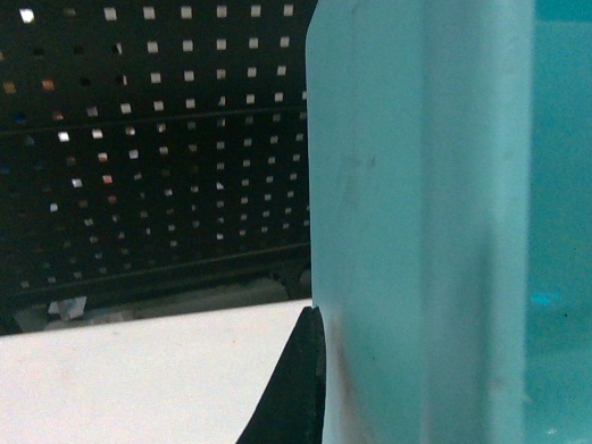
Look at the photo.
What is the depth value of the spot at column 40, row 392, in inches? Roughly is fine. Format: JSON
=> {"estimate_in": 13}
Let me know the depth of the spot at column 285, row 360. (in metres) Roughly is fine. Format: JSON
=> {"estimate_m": 0.08}
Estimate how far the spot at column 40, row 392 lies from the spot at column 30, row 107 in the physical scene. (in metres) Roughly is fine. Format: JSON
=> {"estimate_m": 0.29}
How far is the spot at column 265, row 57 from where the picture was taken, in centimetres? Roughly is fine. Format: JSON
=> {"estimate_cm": 50}
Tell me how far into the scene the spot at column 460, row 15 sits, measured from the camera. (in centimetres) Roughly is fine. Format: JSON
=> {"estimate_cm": 5}
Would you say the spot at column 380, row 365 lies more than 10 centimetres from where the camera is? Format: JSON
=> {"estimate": false}
